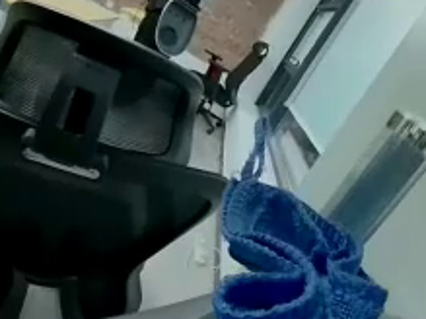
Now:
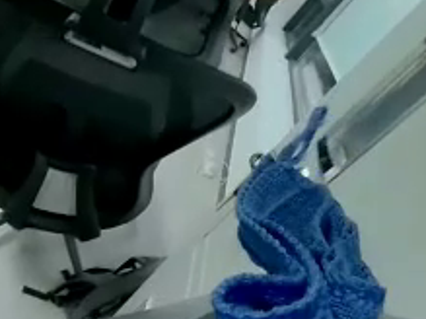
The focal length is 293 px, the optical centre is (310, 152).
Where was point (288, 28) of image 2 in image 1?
[260, 102]
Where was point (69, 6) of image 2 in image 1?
[25, 121]
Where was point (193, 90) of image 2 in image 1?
[169, 186]
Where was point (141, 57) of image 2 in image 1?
[103, 166]
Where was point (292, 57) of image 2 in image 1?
[268, 129]
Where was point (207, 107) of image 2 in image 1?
[185, 203]
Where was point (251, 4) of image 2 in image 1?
[222, 84]
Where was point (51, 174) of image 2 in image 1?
[32, 289]
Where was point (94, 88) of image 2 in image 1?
[63, 200]
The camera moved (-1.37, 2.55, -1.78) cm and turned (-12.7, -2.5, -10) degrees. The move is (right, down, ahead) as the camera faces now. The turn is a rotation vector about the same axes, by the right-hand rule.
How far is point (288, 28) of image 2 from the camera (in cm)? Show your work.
Match in image 1: (260, 102)
Lens distortion: too large to triangulate
Depth by eye ≈ 341.3 cm
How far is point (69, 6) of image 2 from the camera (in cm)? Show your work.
Match in image 1: (25, 121)
Lens distortion: too large to triangulate
Depth by eye ≈ 26.4 cm
